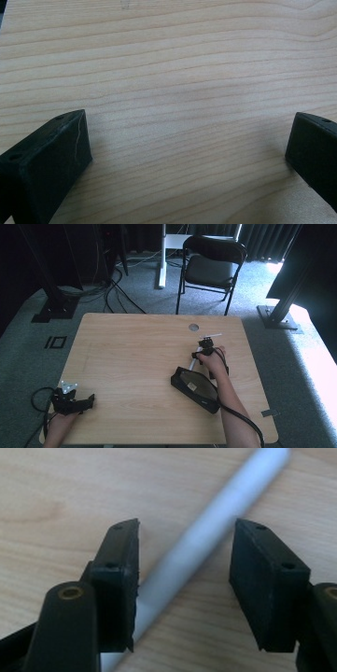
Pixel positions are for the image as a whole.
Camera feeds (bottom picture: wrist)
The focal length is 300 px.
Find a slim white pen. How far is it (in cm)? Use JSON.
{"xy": [223, 511], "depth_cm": 11.0}
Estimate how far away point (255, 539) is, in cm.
8.2
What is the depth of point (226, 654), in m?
0.106
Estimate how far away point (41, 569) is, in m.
0.126
